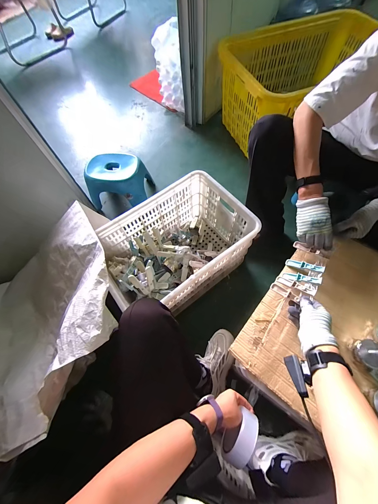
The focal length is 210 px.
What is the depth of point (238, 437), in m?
0.44
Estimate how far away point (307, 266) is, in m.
0.61
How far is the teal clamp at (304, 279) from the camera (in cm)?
59.1
